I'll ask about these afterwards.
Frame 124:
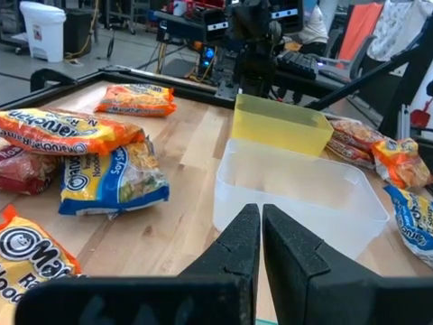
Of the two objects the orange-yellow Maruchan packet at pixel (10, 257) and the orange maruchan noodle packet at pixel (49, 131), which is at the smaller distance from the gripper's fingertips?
the orange-yellow Maruchan packet
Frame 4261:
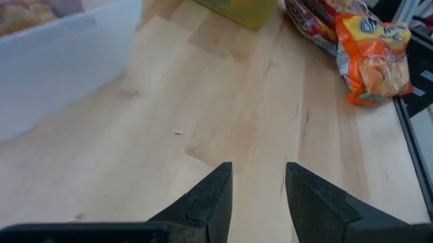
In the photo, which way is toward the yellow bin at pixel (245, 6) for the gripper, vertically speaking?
up
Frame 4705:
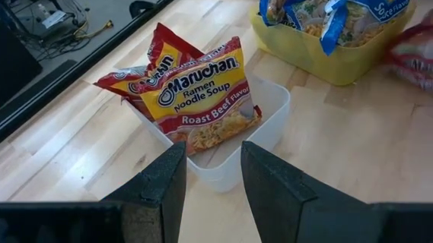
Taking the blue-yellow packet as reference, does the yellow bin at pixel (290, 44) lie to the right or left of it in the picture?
left
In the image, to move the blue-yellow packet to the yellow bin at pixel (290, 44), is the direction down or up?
down
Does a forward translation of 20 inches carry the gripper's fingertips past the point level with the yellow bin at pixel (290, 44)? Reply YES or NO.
YES
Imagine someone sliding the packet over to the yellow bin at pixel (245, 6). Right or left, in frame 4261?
left
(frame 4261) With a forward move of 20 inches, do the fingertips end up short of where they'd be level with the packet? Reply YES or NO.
NO
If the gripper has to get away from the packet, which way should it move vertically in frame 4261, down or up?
down
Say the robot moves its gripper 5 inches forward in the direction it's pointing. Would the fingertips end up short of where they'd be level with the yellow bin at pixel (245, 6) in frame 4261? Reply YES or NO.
YES
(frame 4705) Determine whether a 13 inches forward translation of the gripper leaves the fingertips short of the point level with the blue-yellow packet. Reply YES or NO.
NO
